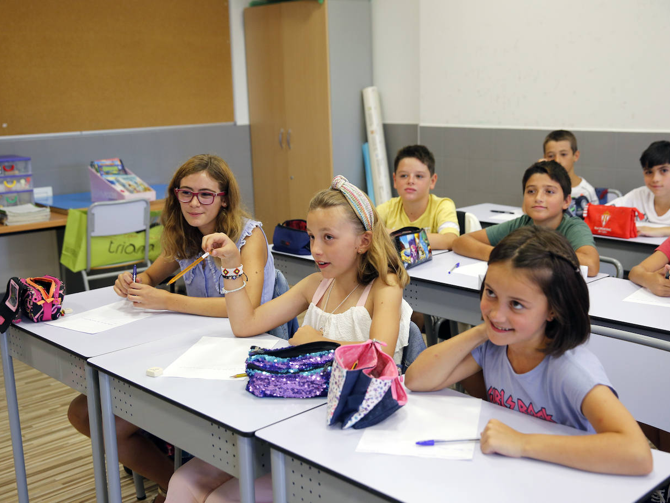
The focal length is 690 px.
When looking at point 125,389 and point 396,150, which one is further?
point 396,150

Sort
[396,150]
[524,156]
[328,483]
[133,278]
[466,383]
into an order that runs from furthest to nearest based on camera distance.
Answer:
1. [396,150]
2. [524,156]
3. [133,278]
4. [466,383]
5. [328,483]

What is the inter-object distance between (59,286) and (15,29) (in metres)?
3.26

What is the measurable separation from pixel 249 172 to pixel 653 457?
17.9 feet

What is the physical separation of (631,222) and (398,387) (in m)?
2.44

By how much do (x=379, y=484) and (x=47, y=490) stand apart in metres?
1.89

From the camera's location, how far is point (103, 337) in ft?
7.00

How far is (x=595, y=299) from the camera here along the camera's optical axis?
95.1 inches

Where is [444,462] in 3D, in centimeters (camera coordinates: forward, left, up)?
(131, -21, -40)

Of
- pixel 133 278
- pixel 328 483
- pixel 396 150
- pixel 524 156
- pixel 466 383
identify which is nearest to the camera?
pixel 328 483

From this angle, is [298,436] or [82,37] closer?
[298,436]

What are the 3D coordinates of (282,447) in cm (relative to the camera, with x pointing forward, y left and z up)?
(139, 11, -39)

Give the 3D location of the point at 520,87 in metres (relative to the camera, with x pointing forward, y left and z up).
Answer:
(4.99, -1.34, 1.18)

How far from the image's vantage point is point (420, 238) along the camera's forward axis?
9.72 ft

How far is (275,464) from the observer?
1429 millimetres

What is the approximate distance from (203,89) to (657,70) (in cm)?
354

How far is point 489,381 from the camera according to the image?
5.35ft

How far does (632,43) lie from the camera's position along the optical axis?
14.4 feet

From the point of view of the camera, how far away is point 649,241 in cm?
340

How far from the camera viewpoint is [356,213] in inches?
76.1

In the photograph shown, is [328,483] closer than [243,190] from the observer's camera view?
Yes

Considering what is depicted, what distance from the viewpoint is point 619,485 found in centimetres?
121

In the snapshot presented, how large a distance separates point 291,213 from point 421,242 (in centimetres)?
335
